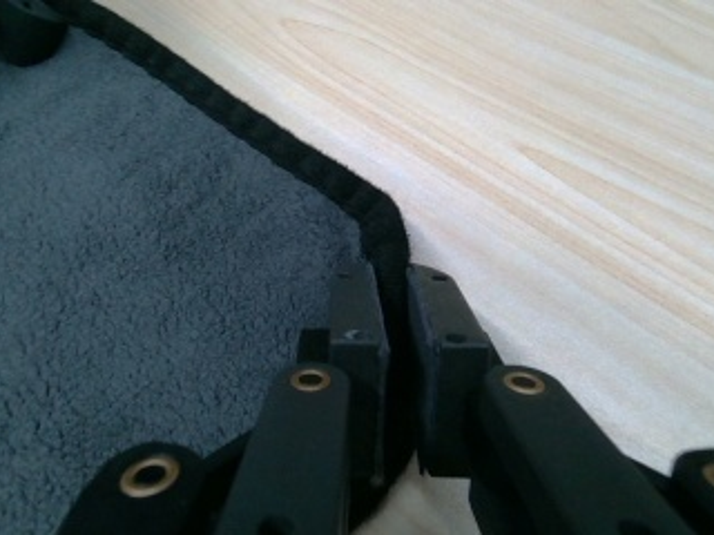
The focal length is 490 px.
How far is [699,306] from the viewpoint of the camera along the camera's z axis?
116mm

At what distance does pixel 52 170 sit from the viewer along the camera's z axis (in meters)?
0.132

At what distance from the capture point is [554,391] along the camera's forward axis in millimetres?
67

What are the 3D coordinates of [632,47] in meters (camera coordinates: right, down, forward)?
(0.091, -0.072, 0.162)

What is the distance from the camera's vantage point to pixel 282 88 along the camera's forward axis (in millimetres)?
160

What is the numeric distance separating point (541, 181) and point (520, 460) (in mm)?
98

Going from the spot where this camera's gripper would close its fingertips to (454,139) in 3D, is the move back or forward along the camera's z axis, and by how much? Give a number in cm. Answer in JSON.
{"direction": "forward", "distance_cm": 3.3}

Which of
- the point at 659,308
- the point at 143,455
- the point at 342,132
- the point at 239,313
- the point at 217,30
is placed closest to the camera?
the point at 143,455

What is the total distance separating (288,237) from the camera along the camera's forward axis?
0.356 ft

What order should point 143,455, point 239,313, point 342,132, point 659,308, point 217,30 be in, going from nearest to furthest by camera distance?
point 143,455 < point 239,313 < point 659,308 < point 342,132 < point 217,30

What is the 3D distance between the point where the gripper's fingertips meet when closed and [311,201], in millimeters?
28

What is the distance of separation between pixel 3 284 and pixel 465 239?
0.361ft

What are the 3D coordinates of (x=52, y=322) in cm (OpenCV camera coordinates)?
(-6.2, 1.1, 9.7)

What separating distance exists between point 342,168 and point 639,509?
9.4 centimetres

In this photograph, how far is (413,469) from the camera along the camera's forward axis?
0.274 ft

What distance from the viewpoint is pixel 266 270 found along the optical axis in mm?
102

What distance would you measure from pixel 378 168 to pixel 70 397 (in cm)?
9.6

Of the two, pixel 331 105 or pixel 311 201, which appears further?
pixel 331 105

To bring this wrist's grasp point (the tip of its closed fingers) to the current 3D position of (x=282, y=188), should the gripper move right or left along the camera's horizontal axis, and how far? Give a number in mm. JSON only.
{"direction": "left", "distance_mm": 23}

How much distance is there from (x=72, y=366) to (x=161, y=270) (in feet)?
0.085

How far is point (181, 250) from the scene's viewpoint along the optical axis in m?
0.109

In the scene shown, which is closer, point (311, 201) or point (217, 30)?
point (311, 201)

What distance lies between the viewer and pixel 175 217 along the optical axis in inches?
4.59

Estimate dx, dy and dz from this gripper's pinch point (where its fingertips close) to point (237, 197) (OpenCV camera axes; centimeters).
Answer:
(-3.4, -2.4, 0.8)

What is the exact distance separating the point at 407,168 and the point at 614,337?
6.9 cm

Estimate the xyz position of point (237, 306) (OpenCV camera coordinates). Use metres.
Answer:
(-0.024, 0.008, 0.097)
